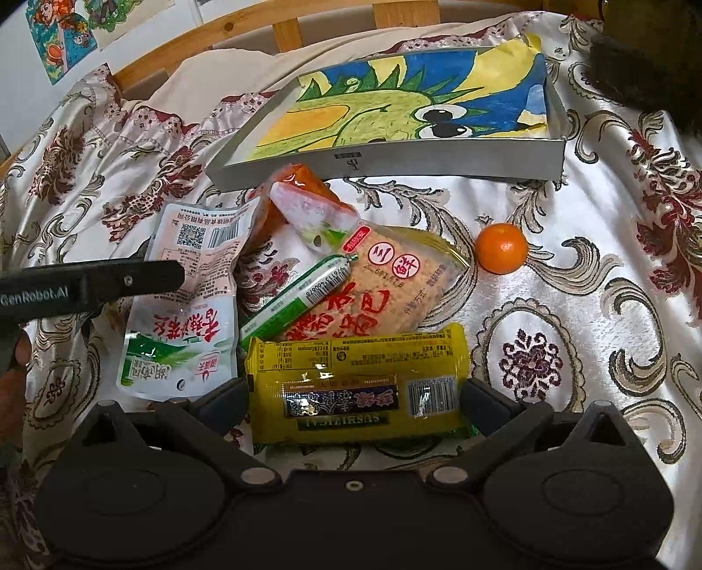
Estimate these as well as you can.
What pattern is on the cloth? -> The pale cloth has ornate scrolls and dark red floral motifs.
How far does the yellow packet located at (356, 373) lie from the point of view of this shot? A rough figure will do. -> about 15cm
Which is further into the scene, the green sausage stick located at (298, 298) or pixel (406, 136)? -> pixel (406, 136)
Distance of the shallow grey box located at (395, 165) from the lens? A rough figure will do. -> about 24cm
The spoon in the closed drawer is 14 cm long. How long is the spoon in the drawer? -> 14 cm
How much distance separates the camera from the small orange located at (502, 248)? A rough figure will do. -> about 18cm
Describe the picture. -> A gripper is held over a patterned cloth with several snack packets, a small round orange fruit and a shallow grey box containing a colourful painting.
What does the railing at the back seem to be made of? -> Light-coloured wood
